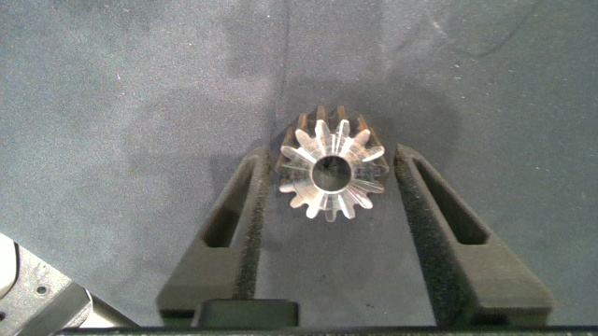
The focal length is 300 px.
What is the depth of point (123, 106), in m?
0.135
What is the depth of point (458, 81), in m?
0.123
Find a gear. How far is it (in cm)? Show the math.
Pixel: (331, 166)
Opposite edges: (282, 151), (384, 176)
Apparent size = sqrt((384 - 282)^2 + (176 - 151)^2) = 105 px
Actual size ≈ 3.9 cm
Depth = focal length * actual size / apparent size = 300 * 3.9 / 105 = 11.1 cm
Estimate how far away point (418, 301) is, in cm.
17.0
